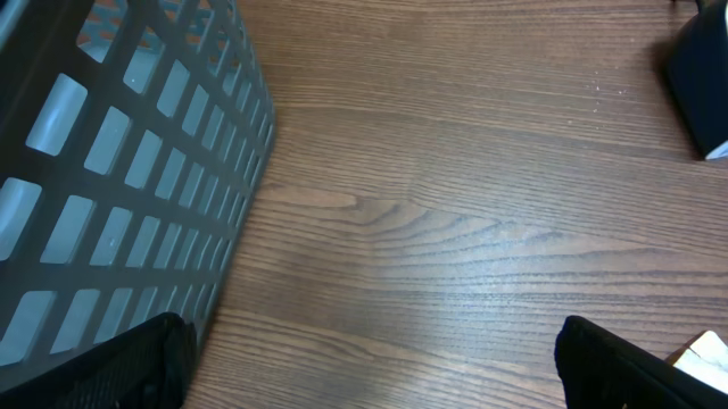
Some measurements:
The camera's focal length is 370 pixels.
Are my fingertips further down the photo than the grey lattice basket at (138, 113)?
yes
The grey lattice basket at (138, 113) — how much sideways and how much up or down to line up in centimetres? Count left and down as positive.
10.1, -3.7
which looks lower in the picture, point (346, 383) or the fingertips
point (346, 383)
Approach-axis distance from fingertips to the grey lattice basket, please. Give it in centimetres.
9.4
